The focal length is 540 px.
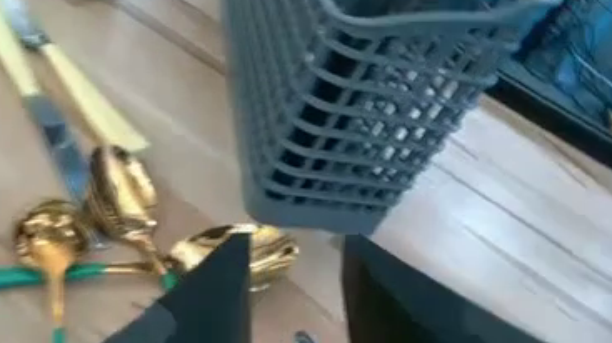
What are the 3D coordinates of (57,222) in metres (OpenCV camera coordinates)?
(-0.119, 0.024, 0.250)

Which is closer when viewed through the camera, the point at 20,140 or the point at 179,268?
the point at 179,268

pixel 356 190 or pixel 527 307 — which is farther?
pixel 527 307

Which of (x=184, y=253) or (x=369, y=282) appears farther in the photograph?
(x=184, y=253)

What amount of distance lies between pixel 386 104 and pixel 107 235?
0.487 ft

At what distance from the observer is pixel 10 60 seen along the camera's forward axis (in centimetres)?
30.9

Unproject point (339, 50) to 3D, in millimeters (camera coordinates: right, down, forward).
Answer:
(13, -50, 229)

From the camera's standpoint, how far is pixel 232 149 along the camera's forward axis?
0.338 meters

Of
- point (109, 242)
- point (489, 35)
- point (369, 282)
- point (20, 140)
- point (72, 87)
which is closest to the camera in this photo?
point (369, 282)

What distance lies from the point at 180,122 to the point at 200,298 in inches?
10.86

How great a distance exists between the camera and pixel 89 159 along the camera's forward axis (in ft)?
0.890

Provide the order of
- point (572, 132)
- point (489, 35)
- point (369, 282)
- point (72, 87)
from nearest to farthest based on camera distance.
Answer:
point (369, 282)
point (489, 35)
point (72, 87)
point (572, 132)

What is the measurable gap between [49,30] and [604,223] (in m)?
0.427

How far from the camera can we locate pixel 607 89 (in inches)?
96.82

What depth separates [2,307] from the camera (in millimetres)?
218

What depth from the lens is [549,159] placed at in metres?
0.472

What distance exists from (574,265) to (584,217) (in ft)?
0.205

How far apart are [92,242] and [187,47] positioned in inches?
7.49

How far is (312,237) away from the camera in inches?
12.32

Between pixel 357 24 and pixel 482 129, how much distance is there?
0.917 ft

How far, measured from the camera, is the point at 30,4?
0.365 meters

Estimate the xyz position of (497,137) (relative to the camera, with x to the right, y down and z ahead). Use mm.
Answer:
(156, -28, 465)

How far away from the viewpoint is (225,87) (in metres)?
0.380
